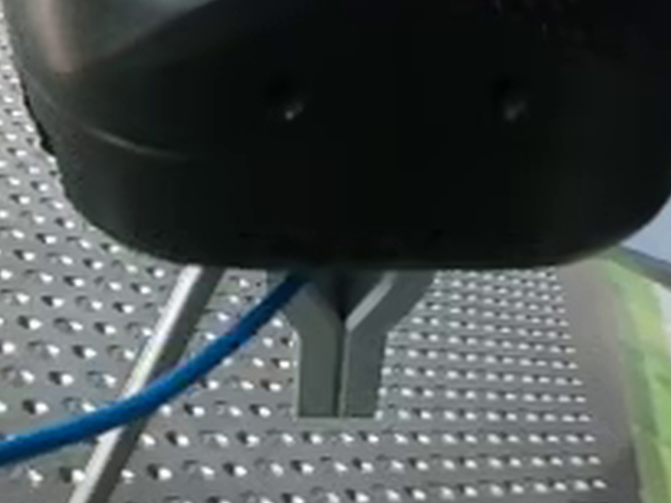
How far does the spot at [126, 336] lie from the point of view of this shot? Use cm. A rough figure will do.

34

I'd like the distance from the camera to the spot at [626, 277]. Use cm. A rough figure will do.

76

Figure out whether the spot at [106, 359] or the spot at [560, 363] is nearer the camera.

spot at [106, 359]

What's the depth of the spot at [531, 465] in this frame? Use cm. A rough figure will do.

40

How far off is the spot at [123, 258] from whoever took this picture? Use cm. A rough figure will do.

39

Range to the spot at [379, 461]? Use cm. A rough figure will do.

35

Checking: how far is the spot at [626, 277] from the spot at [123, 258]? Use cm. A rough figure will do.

48

